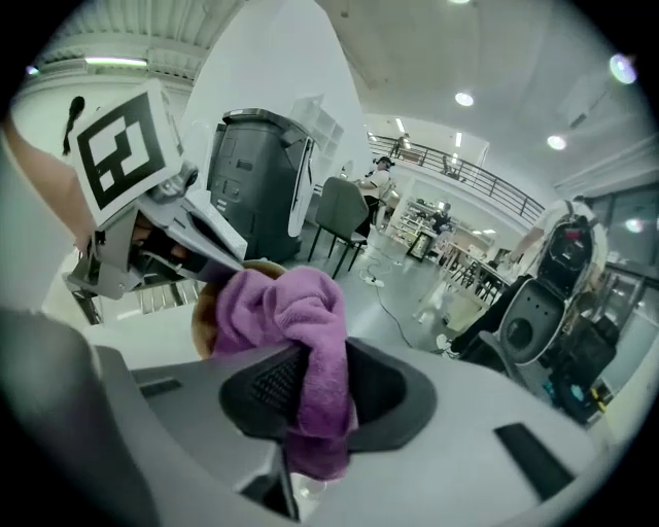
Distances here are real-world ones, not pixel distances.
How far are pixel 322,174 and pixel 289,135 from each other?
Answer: 175.9 cm
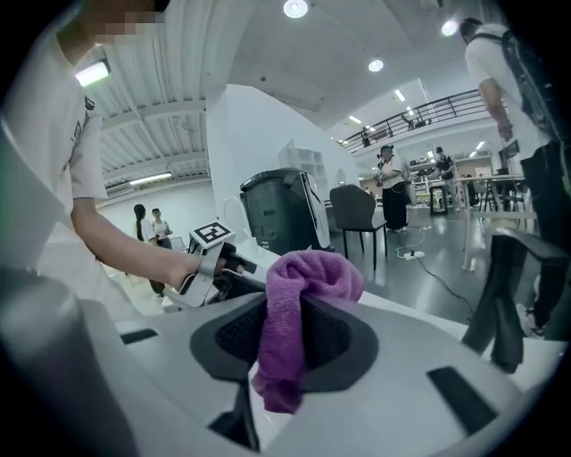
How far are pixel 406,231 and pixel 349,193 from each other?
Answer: 157.1 cm
